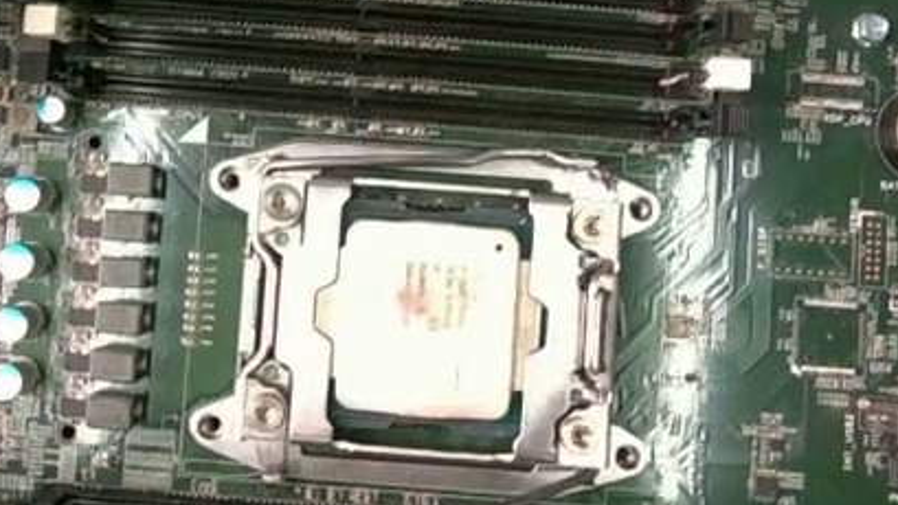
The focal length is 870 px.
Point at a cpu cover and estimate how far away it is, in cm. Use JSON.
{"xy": [277, 315], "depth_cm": 19.3}
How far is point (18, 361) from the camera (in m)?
0.194
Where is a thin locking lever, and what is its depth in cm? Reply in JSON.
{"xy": [563, 492], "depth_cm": 19.4}
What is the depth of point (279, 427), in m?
0.191
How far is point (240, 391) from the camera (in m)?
0.192
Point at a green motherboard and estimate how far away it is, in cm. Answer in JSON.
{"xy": [793, 380], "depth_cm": 19.7}
